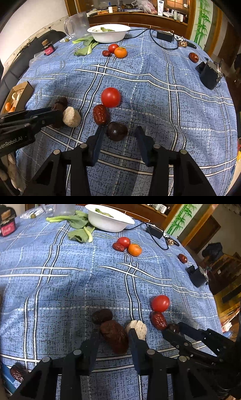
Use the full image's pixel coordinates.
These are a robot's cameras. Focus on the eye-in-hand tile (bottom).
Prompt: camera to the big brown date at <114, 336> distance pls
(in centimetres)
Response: 11.0 centimetres

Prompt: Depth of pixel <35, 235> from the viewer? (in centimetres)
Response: 16.8 centimetres

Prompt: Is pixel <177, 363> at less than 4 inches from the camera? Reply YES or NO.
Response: YES

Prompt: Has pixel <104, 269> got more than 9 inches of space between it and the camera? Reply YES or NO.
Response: NO

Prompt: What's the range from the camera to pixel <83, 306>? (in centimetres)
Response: 13.9 centimetres

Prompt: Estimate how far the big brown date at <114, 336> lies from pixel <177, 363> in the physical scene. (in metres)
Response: 0.070 metres

